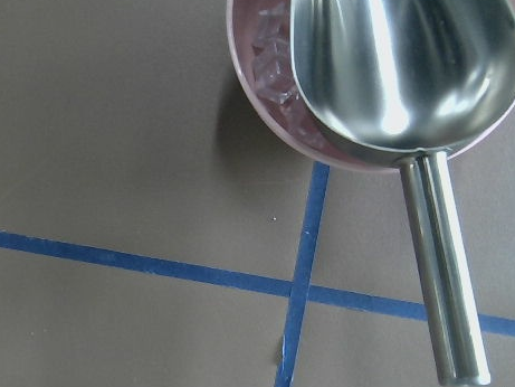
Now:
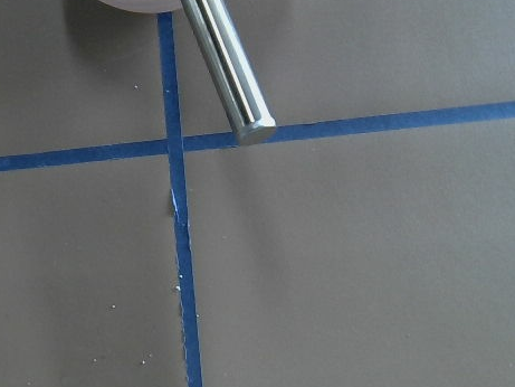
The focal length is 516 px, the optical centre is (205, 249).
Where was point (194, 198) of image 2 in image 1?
[306, 353]
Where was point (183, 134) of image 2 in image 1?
[311, 282]
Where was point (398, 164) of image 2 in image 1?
out of view
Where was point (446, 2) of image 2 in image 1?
out of view
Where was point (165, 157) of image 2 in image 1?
[286, 300]
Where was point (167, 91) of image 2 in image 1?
[306, 232]
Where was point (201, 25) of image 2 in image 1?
[427, 238]
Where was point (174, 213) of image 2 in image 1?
[280, 362]
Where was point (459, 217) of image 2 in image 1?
out of view
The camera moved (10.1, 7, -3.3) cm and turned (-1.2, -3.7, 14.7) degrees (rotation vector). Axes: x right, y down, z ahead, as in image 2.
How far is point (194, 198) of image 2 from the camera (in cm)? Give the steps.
Same point in image 1: (306, 353)
Lens distortion: small
Without the rotation = (306, 353) rotated by (1.2, 3.7, -14.7) degrees = (362, 310)
Shift in x = 362 - 194 = 168 px
Pixels from centre = 362 - 205 = 157 px
Depth = (focal length · move right - pixels from centre · move ahead) / shift = (516 · 10.1 - 157 · (-3.3)) / 168 = (5211.6 - (-518.1)) / 168 = 5729.7 / 168 = 34.1 cm
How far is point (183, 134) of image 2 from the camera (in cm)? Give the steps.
Same point in image 1: (311, 282)
Lens distortion: small
Without the rotation = (311, 282) rotated by (1.2, 3.7, -14.7) degrees = (349, 239)
Shift in x = 349 - 183 = 166 px
Pixels from centre = 349 - 205 = 144 px
Depth = (focal length · move right - pixels from centre · move ahead) / shift = (516 · 10.1 - 144 · (-3.3)) / 166 = (5211.6 - (-475.2)) / 166 = 5686.8 / 166 = 34.3 cm
